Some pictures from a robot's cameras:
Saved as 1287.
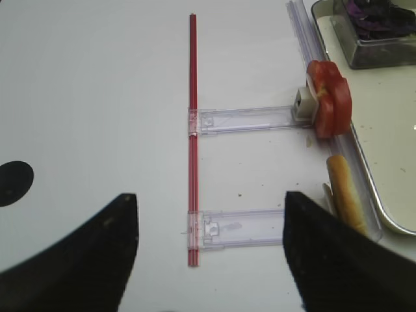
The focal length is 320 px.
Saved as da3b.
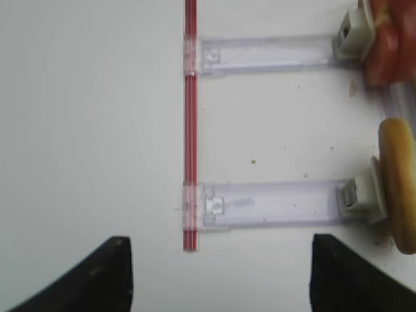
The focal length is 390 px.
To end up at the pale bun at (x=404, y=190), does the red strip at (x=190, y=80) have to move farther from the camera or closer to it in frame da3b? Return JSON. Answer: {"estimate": "closer"}
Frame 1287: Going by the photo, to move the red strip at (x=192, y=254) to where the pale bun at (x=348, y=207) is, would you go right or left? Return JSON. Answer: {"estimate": "right"}
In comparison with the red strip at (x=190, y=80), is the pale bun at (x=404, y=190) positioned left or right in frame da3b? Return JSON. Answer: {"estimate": "right"}
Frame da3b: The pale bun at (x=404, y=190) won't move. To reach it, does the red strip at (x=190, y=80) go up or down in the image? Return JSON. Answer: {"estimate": "down"}
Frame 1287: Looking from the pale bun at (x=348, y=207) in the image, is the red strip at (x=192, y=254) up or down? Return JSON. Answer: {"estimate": "down"}
